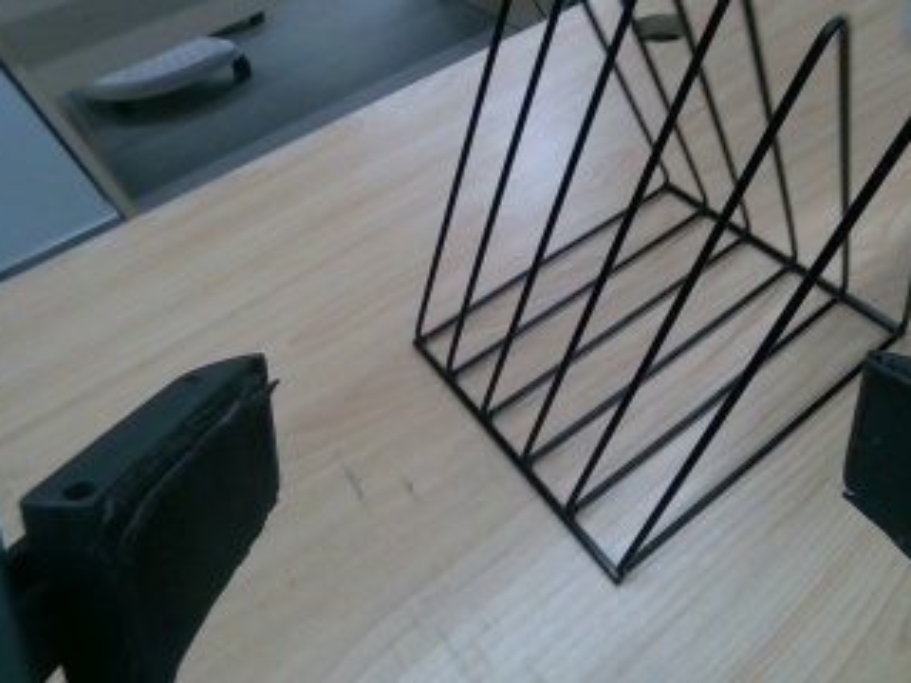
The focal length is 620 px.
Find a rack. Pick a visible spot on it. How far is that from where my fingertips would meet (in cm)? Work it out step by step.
Where the fingertips would meet: pixel (545, 382), depth ≈ 11.4 cm
Rack: pixel (619, 331), depth ≈ 32.4 cm
Forward = object depth - fingertip depth = 32.4 - 11.4 = 21.0 cm
Right of the fingertips ≈ 5.6 cm
Down from the fingertips ≈ -1.3 cm
Straight-line distance = sqrt(forward^2 + right^2 + down^2) = sqrt(21.0^2 + 5.6^2 + (-1.3)^2) = 21.8 cm
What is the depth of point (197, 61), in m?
1.610
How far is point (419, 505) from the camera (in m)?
0.280
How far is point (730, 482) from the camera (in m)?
0.266
